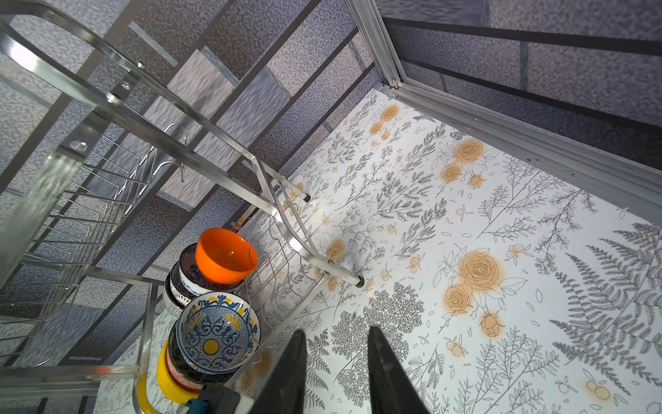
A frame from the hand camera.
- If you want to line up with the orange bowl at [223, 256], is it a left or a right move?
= left
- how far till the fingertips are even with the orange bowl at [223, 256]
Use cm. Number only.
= 30.0
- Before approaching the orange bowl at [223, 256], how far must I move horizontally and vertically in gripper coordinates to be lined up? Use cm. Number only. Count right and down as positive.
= [-21.8, 19.0]
